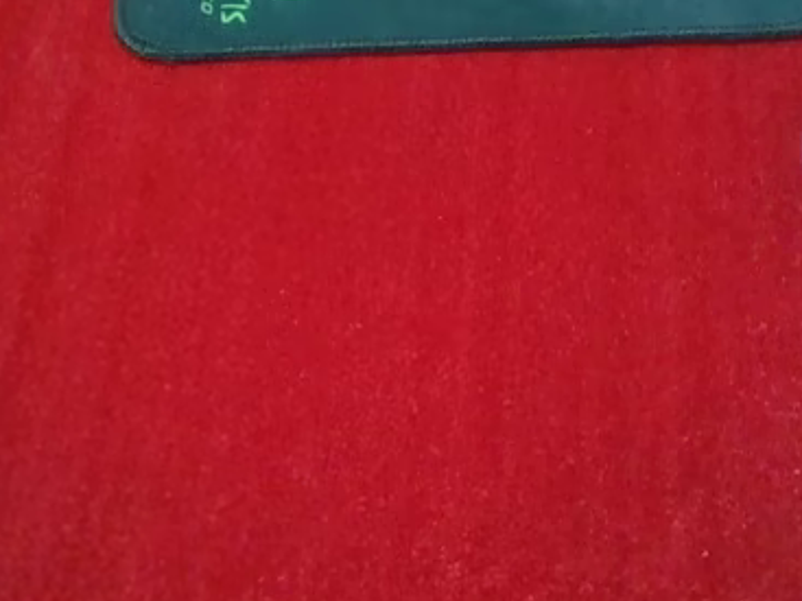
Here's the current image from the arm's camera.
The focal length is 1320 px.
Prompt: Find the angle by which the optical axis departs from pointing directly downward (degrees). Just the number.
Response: 23

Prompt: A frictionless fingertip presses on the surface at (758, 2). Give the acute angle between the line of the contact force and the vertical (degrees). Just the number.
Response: 1

